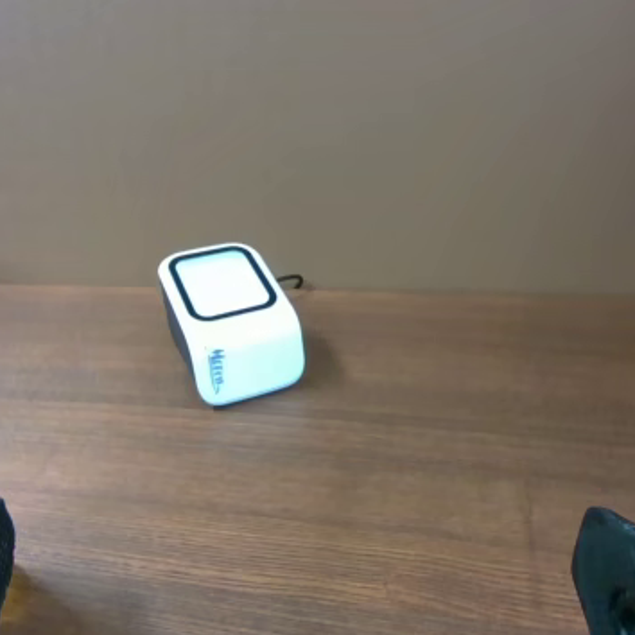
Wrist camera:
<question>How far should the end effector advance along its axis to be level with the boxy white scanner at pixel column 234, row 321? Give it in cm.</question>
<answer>32.9 cm</answer>
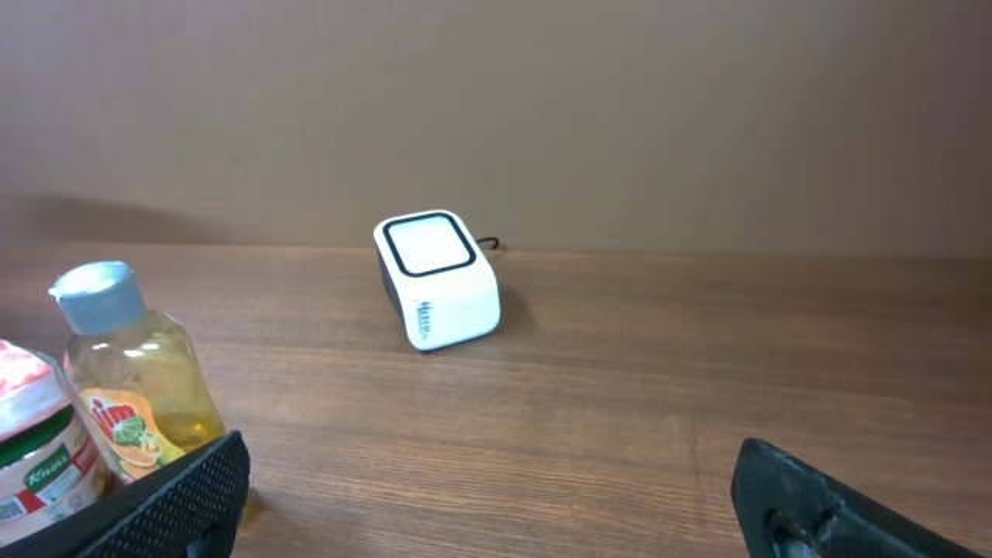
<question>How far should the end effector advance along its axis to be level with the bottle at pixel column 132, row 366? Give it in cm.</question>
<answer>12.9 cm</answer>
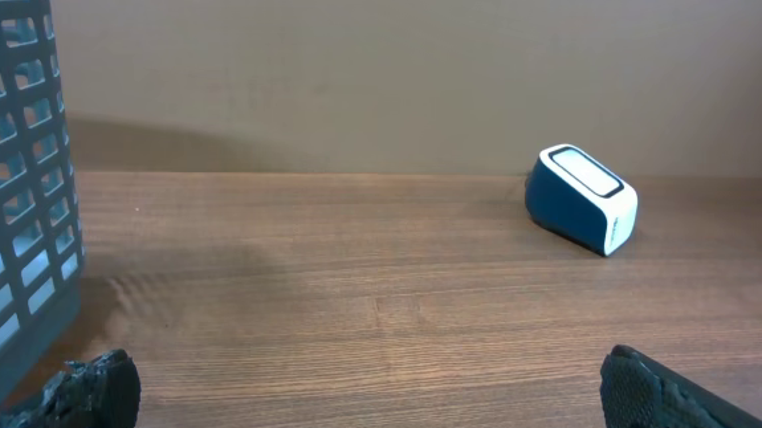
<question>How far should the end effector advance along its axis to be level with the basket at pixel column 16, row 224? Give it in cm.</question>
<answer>15.9 cm</answer>
